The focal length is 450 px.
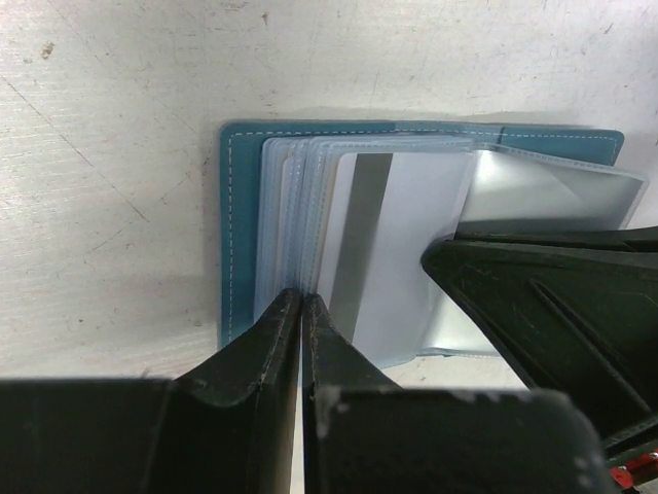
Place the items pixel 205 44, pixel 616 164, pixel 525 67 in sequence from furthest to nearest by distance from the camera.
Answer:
1. pixel 616 164
2. pixel 525 67
3. pixel 205 44

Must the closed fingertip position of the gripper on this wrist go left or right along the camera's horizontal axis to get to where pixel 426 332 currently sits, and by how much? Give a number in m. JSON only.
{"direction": "right", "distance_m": 0.052}

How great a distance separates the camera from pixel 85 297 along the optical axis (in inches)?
5.28

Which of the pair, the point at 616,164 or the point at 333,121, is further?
the point at 616,164

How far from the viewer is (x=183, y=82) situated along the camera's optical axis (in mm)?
119

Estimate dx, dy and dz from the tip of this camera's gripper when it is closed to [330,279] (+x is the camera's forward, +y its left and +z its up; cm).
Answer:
(0.4, -1.0, 0.8)

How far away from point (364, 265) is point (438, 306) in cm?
5.3

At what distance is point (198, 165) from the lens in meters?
0.130

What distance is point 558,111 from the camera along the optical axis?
0.178 m

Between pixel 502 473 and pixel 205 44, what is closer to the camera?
pixel 502 473

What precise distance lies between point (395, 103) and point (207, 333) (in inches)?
4.04

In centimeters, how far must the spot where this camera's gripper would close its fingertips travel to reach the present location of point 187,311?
3.9

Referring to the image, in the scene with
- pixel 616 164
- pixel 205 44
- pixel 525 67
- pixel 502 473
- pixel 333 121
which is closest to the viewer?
pixel 502 473

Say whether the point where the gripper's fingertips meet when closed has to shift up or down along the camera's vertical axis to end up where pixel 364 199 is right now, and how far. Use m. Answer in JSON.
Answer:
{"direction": "up", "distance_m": 0.034}

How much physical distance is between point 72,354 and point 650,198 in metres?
0.269

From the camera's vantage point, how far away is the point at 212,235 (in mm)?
142

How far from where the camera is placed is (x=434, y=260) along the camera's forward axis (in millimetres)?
162

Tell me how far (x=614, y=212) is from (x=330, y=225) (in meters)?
0.131

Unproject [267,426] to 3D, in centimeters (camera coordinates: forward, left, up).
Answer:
(7.1, 1.0, -2.9)

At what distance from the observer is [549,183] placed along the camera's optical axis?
180 millimetres

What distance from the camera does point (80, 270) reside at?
0.426ft

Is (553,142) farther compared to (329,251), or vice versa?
(553,142)

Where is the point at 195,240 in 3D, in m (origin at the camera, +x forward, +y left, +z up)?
(0.140, 0.042, 0.002)

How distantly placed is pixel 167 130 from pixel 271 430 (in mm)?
87

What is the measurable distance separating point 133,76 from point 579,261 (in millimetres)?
139

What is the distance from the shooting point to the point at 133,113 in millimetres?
117

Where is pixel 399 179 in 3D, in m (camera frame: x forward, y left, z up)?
(0.149, -0.023, 0.022)
